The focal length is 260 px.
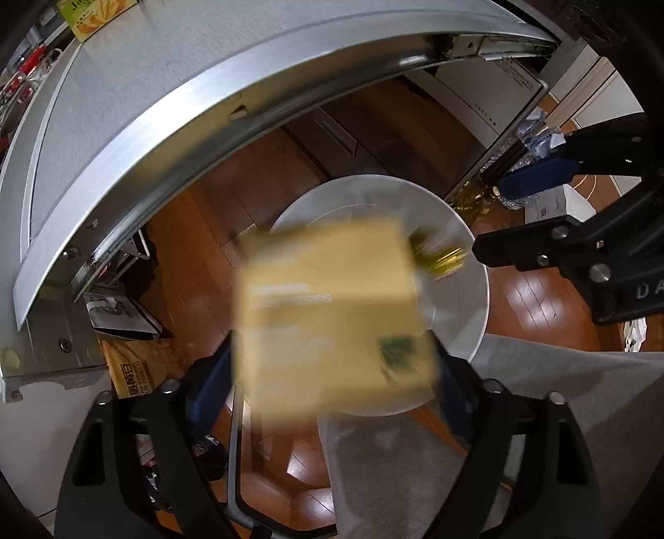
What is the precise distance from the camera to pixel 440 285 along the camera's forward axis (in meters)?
0.352

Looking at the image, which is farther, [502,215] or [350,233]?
[502,215]

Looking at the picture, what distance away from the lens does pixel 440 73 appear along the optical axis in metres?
0.212

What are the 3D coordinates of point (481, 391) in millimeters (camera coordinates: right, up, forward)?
(51, -41, 68)

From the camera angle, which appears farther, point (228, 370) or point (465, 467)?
point (228, 370)

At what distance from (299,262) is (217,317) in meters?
0.767

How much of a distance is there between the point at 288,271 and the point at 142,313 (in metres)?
0.844

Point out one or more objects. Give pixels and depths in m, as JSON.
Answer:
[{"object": "blurry yellow box", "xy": [332, 315], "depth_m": 0.069}]

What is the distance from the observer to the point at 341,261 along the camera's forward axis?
0.246 feet

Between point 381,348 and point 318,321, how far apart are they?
19 millimetres

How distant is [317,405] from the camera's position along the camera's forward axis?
0.194 ft

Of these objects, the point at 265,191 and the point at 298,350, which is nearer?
the point at 298,350

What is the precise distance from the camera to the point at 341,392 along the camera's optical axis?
0.200 ft

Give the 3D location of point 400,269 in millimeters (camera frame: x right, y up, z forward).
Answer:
(21, 1, 73)

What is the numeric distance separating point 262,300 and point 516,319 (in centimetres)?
103.8

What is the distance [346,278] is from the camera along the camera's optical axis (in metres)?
0.073

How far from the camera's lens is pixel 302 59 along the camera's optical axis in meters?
0.046

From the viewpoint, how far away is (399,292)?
0.070 meters
